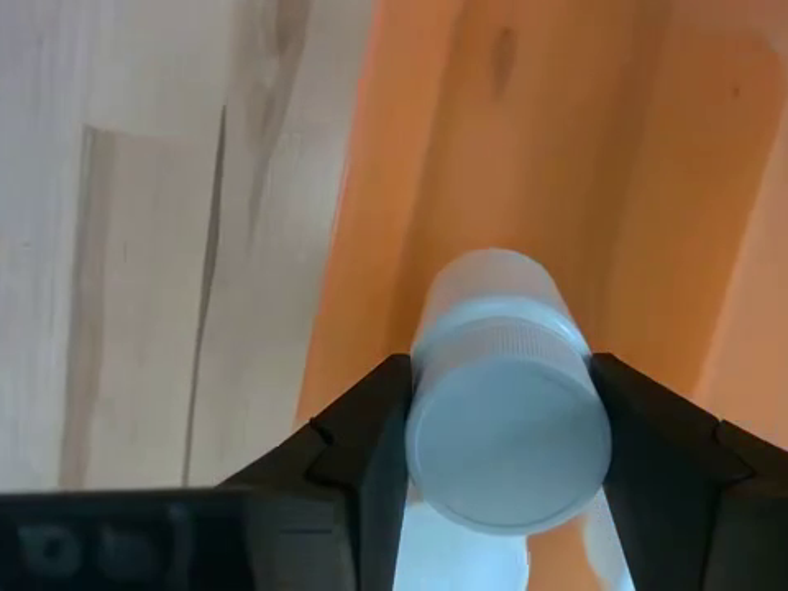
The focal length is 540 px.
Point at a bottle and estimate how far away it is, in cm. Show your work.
Position in the image: (508, 412)
Endpoints: (413, 386), (600, 398)
Span in the image = sqrt((600 - 413)^2 + (398 - 386)^2) = 187 px
True span: about 3.2 cm
Distance from the camera = focal length * true span / span in the image = 540 * 3.2 / 187 = 9.2 cm
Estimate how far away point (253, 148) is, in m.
0.173
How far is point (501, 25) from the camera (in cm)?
16.4
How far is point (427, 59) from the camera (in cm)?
16.6
